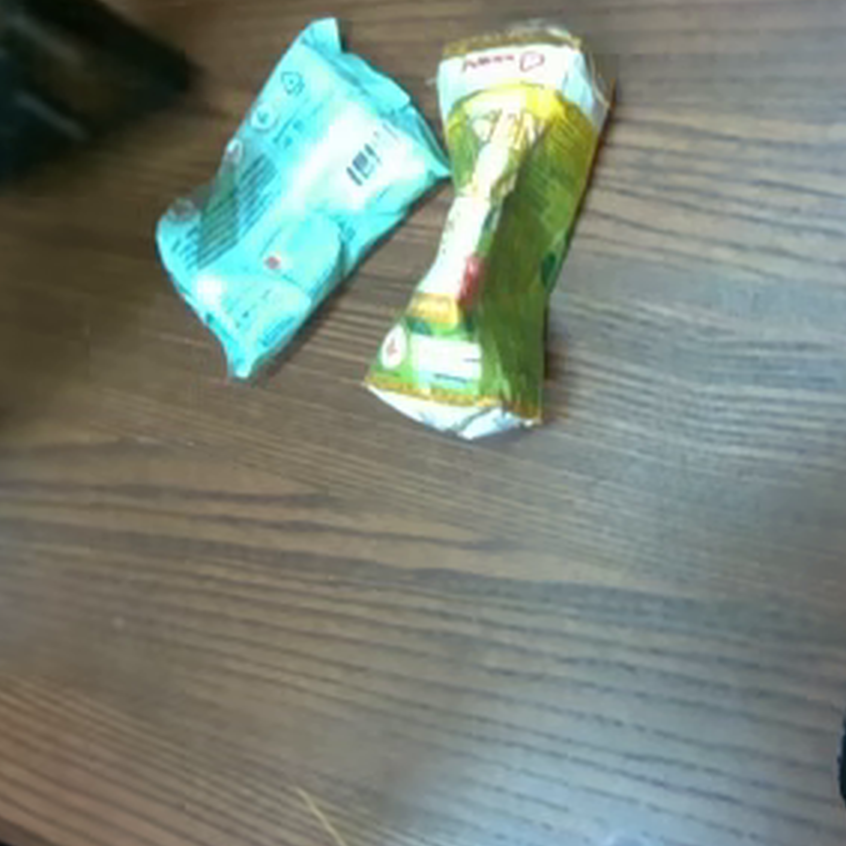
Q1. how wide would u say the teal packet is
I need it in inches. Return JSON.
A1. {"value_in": 2.8}

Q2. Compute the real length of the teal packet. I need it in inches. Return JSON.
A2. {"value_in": 4.5}

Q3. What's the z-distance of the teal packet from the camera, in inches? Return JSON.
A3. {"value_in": 14.5}

